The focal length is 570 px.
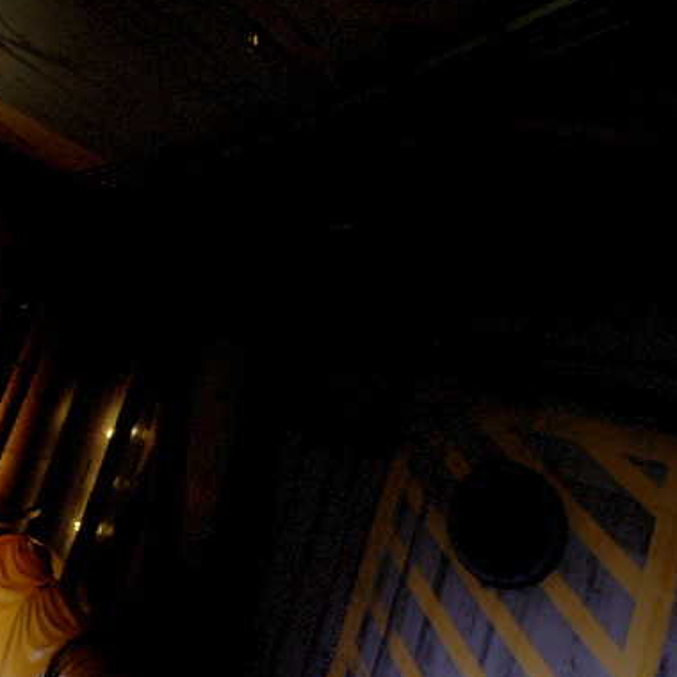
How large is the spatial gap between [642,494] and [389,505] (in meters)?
1.83

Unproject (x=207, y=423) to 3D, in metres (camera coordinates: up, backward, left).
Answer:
(-1.01, -6.61, 1.58)

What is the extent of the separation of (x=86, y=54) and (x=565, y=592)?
5.08m

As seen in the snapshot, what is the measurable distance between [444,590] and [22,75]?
18.4ft

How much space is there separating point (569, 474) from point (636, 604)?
808 millimetres

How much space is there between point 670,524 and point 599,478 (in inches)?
17.5

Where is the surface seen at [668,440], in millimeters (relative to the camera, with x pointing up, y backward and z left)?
(-618, -3597, -1944)

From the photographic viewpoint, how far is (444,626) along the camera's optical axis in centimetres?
408

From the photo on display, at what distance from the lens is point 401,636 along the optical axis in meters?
4.25

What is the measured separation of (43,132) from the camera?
623cm

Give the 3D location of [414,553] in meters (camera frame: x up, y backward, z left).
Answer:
(-1.65, -4.40, -0.55)

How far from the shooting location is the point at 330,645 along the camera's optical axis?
461cm

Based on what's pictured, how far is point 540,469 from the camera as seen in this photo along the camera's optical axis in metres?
4.01

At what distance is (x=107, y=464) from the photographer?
7412 millimetres

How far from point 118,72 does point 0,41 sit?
3.48 feet

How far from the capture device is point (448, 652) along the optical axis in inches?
158

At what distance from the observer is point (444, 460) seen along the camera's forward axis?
177 inches

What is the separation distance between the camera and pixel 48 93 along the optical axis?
5157 millimetres
